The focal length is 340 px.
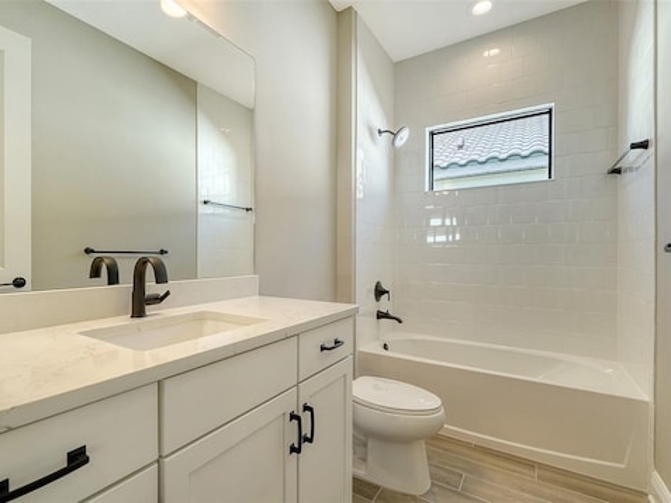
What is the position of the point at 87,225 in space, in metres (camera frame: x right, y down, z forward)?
(-0.77, -0.08, 0.97)

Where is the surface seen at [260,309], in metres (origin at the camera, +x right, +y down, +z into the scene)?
(-0.28, 0.21, 1.21)

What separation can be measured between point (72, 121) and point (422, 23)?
7.87ft

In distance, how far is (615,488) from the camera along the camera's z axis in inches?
68.2

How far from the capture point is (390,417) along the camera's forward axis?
155 centimetres

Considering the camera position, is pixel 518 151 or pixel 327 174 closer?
pixel 327 174

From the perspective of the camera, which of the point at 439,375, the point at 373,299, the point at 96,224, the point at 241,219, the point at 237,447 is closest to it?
the point at 237,447

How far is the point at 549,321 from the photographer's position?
2.49 meters

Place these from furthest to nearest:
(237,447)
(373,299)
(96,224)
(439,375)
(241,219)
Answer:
(373,299)
(439,375)
(241,219)
(96,224)
(237,447)

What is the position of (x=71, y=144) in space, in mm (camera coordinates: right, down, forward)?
(-796, -322, 938)

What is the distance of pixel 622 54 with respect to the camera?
2242mm

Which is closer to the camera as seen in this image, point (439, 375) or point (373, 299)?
point (439, 375)

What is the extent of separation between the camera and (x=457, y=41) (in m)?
2.72

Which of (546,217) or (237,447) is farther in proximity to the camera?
(546,217)

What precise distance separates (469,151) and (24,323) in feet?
9.54

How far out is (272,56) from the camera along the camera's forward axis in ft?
5.70

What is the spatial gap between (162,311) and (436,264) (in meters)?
2.21

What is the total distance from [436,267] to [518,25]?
6.04 feet

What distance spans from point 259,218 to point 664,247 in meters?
1.73

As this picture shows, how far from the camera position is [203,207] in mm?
1385

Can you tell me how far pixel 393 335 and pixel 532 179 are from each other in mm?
1565

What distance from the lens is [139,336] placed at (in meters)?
0.96

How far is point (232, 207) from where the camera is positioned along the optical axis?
1520mm
